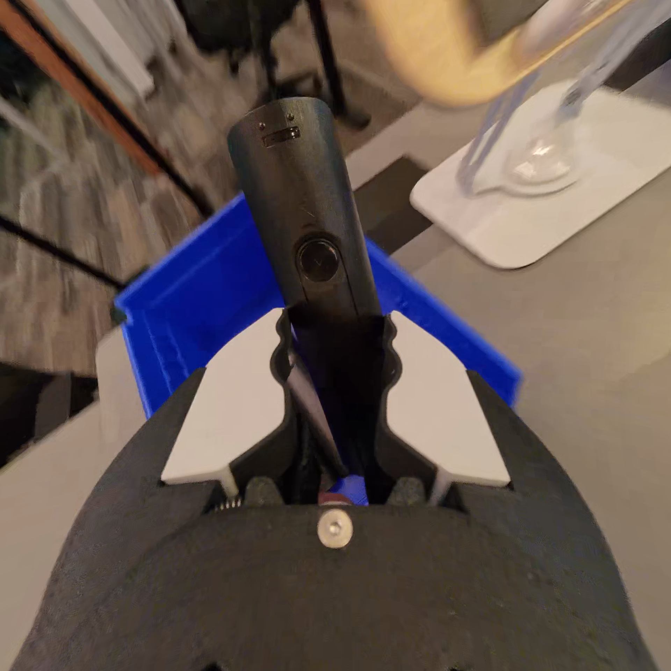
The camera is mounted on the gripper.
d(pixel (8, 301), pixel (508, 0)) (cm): 320.8
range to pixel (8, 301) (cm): 210.8
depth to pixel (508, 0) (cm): 13.8
